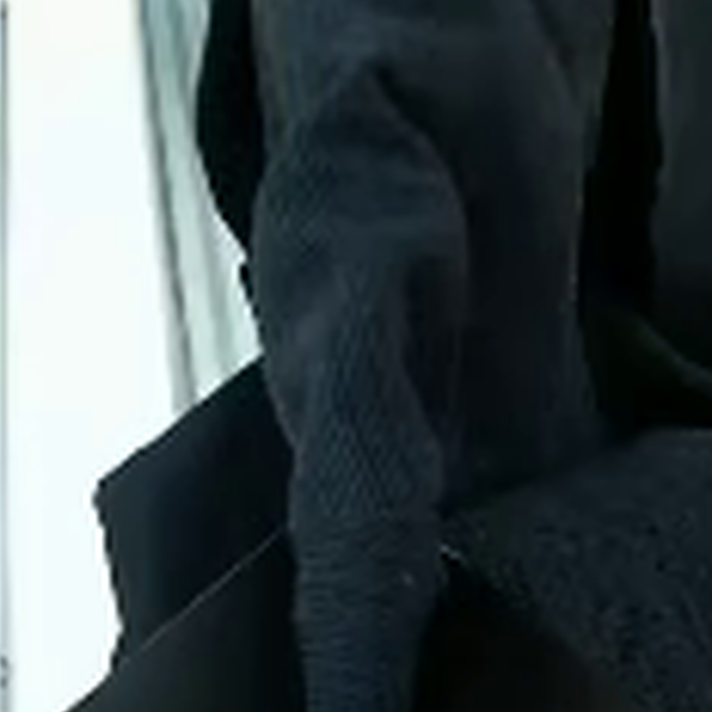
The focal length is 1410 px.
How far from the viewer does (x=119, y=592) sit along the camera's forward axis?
514 mm

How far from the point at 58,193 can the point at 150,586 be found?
0.898ft

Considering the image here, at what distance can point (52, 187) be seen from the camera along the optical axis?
0.717 meters

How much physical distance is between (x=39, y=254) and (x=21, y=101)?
140 mm

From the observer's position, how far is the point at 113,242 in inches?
26.22

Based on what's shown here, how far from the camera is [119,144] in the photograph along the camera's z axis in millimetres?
716

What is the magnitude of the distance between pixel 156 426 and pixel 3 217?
0.195m

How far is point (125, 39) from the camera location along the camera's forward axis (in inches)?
30.64

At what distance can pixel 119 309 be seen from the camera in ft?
2.079

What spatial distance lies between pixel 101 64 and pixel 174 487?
0.328 m

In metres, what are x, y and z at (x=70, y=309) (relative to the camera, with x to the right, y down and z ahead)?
(-0.132, -0.021, 0.649)

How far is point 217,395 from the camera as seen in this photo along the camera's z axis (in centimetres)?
56.0

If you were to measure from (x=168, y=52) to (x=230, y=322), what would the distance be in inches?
8.44

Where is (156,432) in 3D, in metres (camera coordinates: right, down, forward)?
(-0.081, 0.031, 0.573)

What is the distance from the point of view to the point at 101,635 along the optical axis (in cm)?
52.0

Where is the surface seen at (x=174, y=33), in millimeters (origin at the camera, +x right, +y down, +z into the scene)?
(-97, -173, 760)

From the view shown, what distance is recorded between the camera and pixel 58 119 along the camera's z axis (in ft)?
2.480

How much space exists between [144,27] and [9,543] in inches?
13.05
